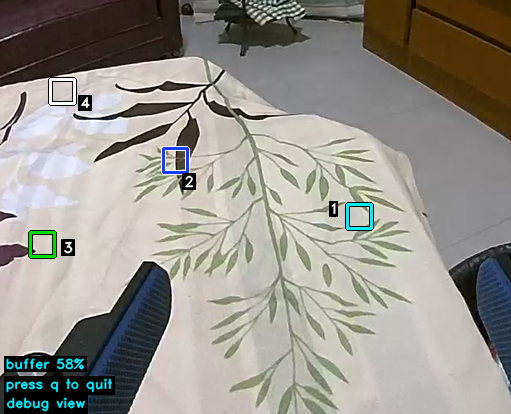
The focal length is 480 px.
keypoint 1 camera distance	30.6 centimetres
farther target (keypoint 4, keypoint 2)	Keypoint 4
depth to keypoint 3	30.3 centimetres
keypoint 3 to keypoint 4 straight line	27.7 centimetres
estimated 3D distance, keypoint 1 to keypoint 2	15.1 centimetres
